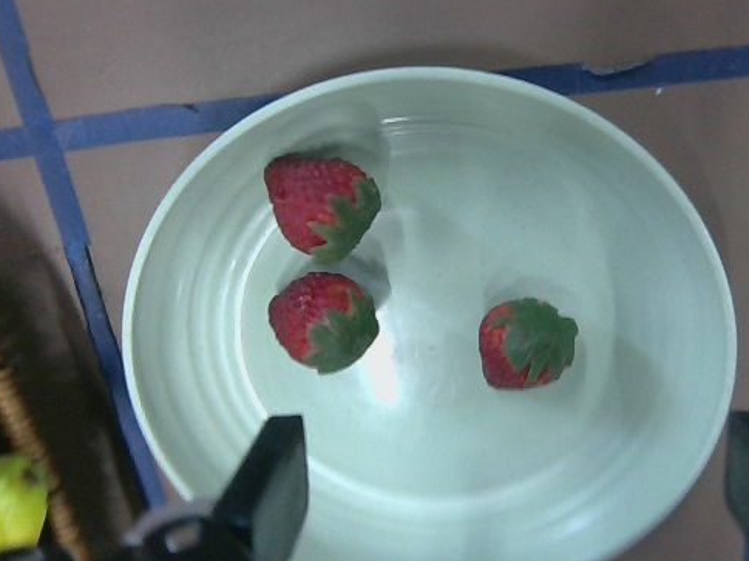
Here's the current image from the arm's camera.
Horizontally, the plate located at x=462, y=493 is offset from the gripper to the left.
Along where the gripper points, the separation between its tips and the plate is ten centimetres.
Aligning the fingers with the plate, as seen in the wrist camera, takes a vertical move of seven centimetres down.
